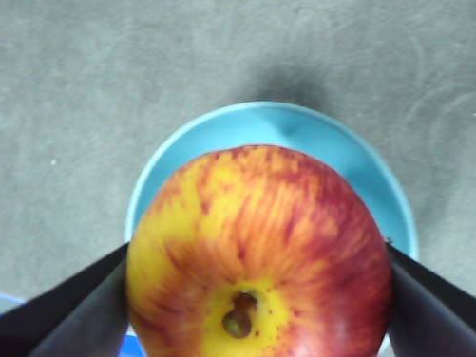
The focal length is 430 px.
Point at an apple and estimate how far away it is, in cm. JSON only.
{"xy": [257, 262], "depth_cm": 9.0}
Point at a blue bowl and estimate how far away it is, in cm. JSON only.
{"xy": [249, 122], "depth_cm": 18.9}
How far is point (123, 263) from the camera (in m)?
0.110
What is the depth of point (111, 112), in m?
0.247
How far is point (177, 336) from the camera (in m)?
0.094
